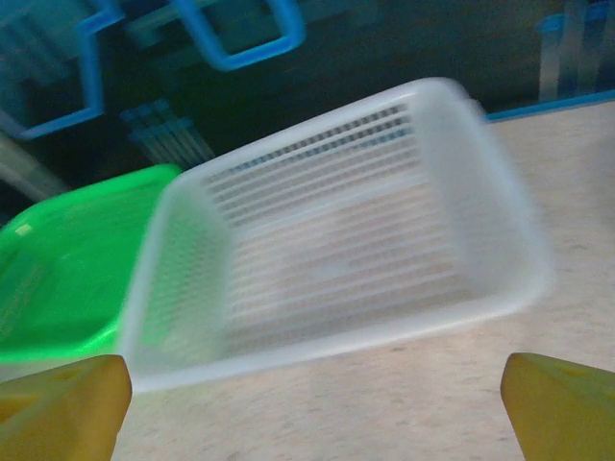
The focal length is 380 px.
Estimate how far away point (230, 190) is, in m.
0.459
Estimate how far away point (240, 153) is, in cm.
43.8
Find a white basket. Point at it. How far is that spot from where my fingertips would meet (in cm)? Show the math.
Where the fingertips would meet: pixel (314, 374), depth ~ 9.3 cm
White basket: pixel (332, 259), depth ~ 41.9 cm
Forward = object depth - fingertip depth = 41.9 - 9.3 = 32.6 cm
Right of the fingertips ~ 2.4 cm
Down from the fingertips ~ -0.6 cm
Total distance = sqrt(forward**2 + right**2 + down**2) = sqrt(32.6**2 + 2.4**2 + (-0.6)**2) = 32.7 cm
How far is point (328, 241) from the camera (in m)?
0.435
